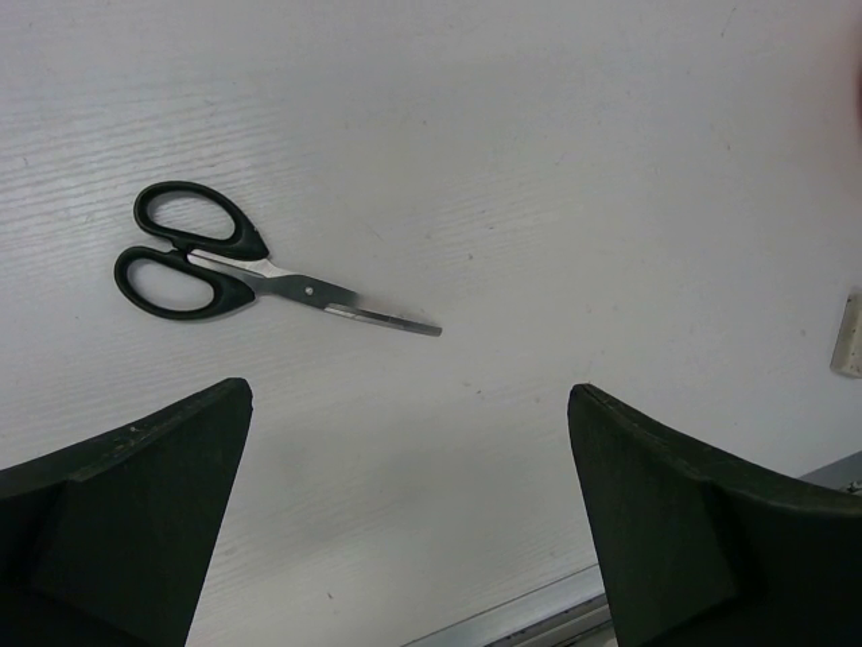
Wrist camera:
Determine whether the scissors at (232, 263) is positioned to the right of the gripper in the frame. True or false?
False.
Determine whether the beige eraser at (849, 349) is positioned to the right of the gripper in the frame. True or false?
True.
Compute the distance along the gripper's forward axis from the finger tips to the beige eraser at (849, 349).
Approx. 12.6 centimetres.
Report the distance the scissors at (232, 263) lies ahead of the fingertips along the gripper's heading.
Approx. 10.2 centimetres.
